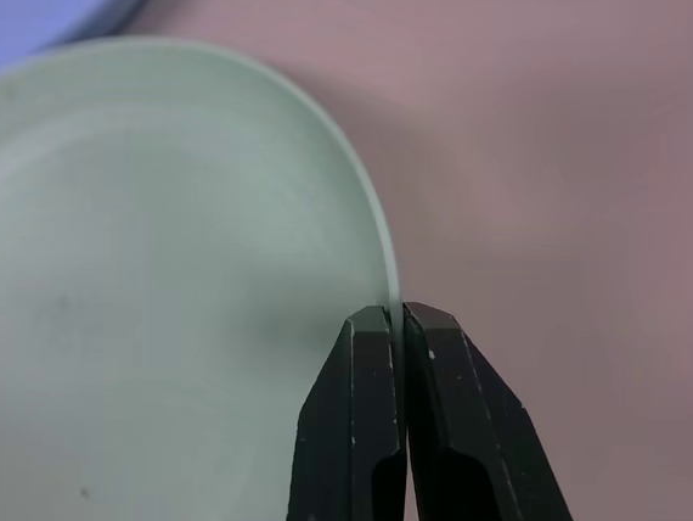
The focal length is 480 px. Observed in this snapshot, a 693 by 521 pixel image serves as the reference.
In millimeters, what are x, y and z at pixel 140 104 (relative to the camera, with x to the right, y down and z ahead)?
(-61, -47, 141)

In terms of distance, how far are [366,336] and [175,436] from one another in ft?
0.219

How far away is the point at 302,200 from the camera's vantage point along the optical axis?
12.7cm

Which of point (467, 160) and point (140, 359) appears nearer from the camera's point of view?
point (140, 359)

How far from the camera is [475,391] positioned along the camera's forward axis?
7.1 centimetres

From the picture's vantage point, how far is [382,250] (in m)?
0.107

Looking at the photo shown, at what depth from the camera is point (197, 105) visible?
138 millimetres

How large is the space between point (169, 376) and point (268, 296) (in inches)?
1.29

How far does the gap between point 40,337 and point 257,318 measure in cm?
6.3

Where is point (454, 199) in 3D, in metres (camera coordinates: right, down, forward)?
(0.033, -0.019, 0.150)

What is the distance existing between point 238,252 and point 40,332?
0.200ft

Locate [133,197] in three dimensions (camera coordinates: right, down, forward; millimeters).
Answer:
(-62, -18, 139)

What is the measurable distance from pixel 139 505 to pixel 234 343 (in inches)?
1.79

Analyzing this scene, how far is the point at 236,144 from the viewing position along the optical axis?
13.5 centimetres

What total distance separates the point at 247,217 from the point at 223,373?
4.2 centimetres

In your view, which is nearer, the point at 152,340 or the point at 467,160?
the point at 152,340

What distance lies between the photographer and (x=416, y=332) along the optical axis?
8.4 centimetres

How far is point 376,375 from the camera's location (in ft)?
0.239

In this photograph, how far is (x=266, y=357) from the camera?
11.9 centimetres

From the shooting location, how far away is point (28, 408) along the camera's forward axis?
0.408ft
